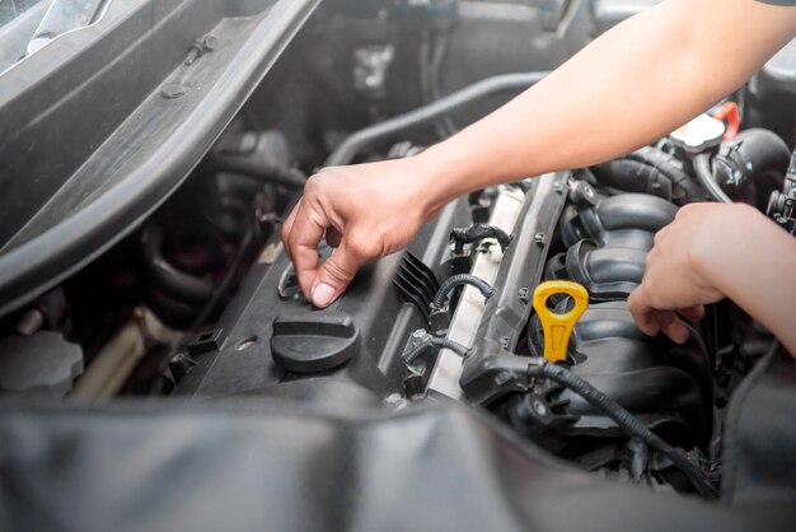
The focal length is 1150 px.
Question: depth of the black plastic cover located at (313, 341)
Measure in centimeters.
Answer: approximately 82.1 centimeters

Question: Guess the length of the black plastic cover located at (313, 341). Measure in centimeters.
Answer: approximately 6.3 centimeters

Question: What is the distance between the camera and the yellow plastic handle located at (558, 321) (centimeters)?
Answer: approximately 83.2 centimeters

